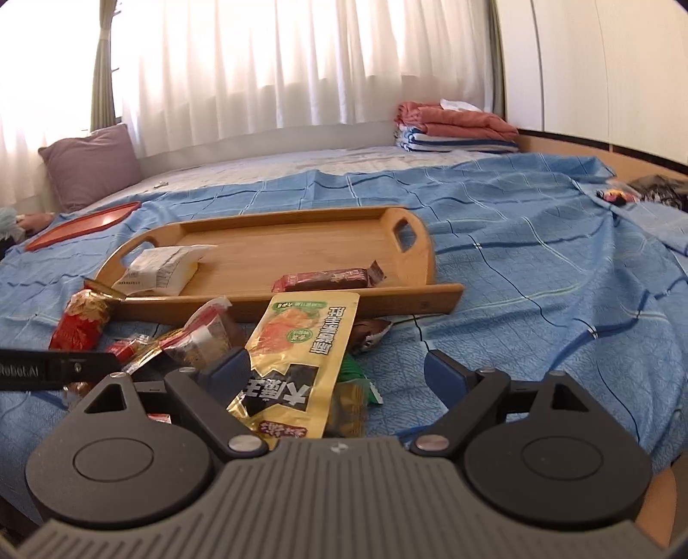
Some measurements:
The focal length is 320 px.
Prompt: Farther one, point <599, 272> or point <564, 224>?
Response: Point <564, 224>.

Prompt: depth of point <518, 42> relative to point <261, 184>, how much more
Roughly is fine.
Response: Around 0.33 m.

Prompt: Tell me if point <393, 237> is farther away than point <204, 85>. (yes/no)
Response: No.

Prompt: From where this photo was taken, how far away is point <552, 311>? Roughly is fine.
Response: Around 0.22 m.

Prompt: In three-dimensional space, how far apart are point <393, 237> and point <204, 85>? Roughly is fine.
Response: Around 1.69 m.

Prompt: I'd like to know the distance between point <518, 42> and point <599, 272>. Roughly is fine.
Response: Around 1.54 m.

